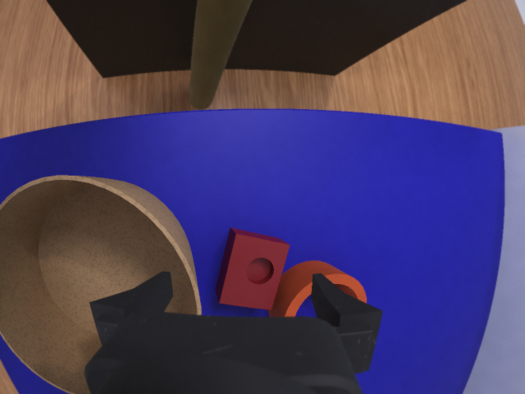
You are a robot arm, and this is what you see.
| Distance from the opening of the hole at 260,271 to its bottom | 1.0 cm |
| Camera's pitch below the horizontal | 74 deg |
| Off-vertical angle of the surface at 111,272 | 90 deg |
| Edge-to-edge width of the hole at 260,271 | 2.6 cm |
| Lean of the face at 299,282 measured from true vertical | 0 deg |
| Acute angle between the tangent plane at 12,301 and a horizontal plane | 89 deg |
